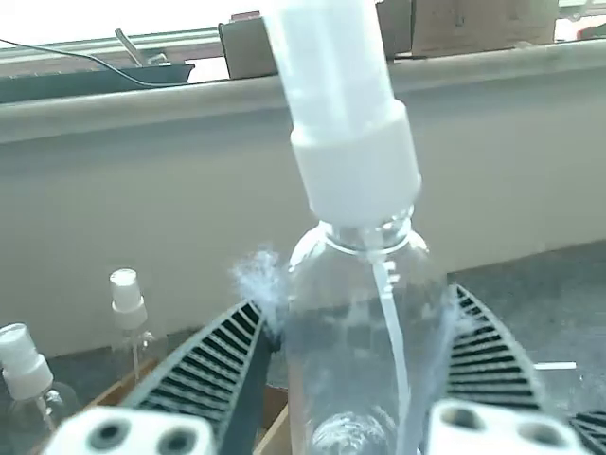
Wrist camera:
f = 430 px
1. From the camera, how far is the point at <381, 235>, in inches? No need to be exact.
It's roughly 4 inches from the lens.
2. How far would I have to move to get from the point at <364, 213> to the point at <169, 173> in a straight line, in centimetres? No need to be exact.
About 38 centimetres.
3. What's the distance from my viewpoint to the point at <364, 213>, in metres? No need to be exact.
I'd say 0.10 metres.
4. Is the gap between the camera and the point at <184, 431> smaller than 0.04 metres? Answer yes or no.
no
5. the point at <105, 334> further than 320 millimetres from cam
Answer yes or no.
yes
